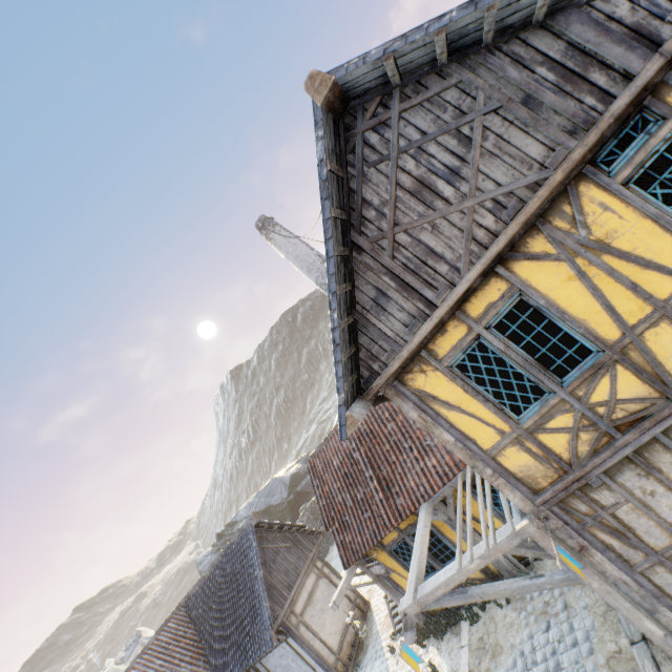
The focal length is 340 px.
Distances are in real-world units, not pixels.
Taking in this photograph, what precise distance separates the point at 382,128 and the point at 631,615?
25.9 feet

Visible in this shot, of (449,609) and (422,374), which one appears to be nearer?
(422,374)

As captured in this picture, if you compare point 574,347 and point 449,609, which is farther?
point 449,609

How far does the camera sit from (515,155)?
403cm

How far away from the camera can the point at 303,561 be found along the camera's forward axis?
1388cm

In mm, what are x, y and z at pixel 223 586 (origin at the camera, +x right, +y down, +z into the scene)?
(-4638, 10289, 13805)

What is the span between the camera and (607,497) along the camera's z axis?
15.6ft

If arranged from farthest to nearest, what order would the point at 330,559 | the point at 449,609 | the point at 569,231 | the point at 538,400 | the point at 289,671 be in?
1. the point at 330,559
2. the point at 289,671
3. the point at 449,609
4. the point at 538,400
5. the point at 569,231

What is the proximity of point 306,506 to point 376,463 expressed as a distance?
1998 centimetres

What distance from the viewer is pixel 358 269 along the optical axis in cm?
495

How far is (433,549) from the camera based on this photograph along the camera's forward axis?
30.9 feet

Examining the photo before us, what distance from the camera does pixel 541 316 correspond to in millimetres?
4523

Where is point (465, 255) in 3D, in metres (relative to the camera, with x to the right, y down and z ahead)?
(1.71, -1.06, 4.42)

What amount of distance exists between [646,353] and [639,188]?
1981 millimetres

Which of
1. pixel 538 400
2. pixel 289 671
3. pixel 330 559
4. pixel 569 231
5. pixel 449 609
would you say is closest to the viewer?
pixel 569 231

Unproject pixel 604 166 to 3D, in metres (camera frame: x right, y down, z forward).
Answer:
(3.16, -2.00, 3.96)

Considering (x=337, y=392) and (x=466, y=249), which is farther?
(x=337, y=392)

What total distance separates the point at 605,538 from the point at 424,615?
7.49m

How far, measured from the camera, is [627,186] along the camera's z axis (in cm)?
393

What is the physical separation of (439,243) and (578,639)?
7876 millimetres

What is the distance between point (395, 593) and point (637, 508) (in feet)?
26.2

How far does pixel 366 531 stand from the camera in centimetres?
988

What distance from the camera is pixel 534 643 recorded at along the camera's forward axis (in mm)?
6980
